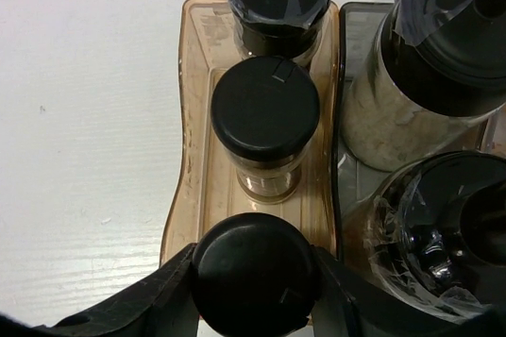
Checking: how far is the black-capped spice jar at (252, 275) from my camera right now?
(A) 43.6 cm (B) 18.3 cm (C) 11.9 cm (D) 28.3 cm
(C) 11.9 cm
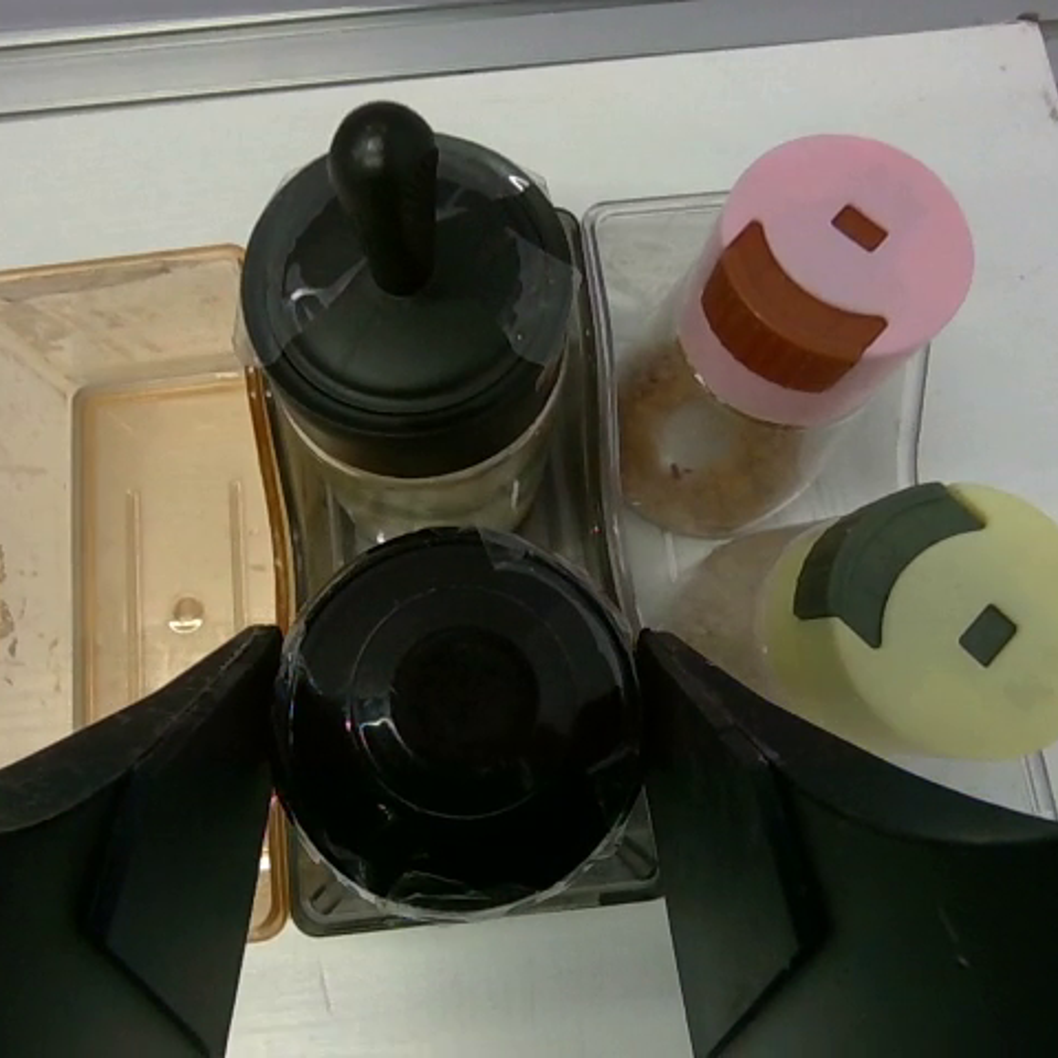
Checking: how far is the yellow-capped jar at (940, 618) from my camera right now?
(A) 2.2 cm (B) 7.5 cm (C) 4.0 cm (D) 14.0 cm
(D) 14.0 cm
